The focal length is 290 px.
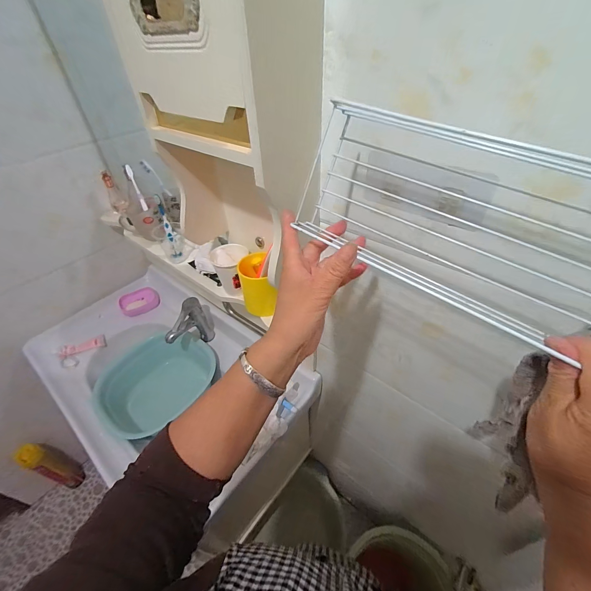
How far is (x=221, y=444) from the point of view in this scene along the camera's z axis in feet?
0.93

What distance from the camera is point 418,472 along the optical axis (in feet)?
2.50

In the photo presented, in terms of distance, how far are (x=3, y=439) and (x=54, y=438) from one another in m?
0.15

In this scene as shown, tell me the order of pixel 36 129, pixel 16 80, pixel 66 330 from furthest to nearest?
pixel 66 330 → pixel 36 129 → pixel 16 80

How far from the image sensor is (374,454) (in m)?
0.82

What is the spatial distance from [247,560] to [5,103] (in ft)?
3.24

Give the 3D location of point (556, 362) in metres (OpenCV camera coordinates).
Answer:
(0.192, 0.049, 0.217)

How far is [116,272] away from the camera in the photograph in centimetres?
105.9

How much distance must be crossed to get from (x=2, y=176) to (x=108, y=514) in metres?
0.89

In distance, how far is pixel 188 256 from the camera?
28.92 inches

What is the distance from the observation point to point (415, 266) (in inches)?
16.23

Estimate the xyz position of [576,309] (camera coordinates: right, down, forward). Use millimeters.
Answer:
(284, 15, 296)

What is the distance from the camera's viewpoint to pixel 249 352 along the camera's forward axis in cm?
29.4

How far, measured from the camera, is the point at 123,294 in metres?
1.03

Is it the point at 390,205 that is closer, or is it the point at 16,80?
the point at 390,205

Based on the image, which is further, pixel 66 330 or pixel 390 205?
pixel 66 330

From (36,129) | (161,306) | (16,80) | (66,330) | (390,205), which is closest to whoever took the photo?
(390,205)

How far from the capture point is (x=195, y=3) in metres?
0.27

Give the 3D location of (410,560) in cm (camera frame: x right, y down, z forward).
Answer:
(31.8, 73.5, 81.6)

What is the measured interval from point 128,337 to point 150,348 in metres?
0.09

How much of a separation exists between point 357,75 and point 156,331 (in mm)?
836

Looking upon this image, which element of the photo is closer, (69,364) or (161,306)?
(69,364)

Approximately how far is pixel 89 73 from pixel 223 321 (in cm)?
76.5
